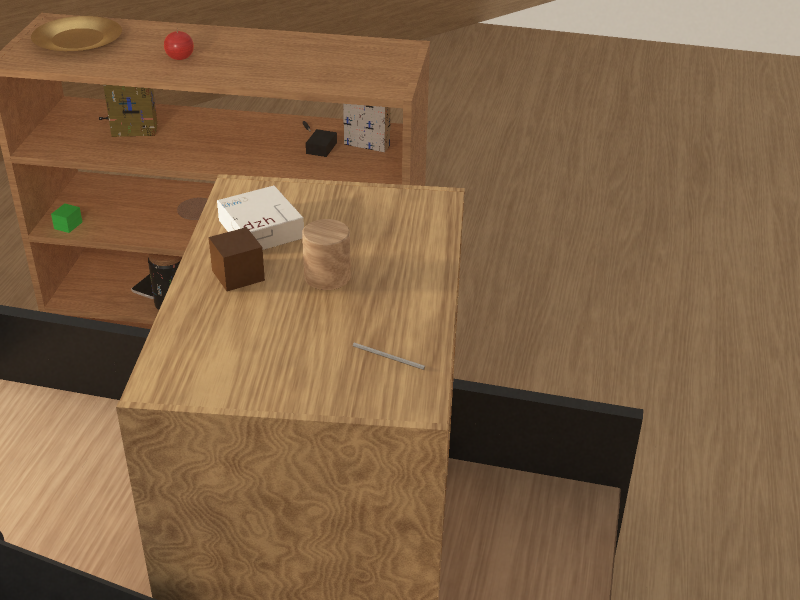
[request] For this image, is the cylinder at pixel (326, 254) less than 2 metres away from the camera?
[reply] yes
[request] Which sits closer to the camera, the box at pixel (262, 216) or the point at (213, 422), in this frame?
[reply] the point at (213, 422)
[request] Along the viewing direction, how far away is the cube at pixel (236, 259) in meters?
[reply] 1.08 metres
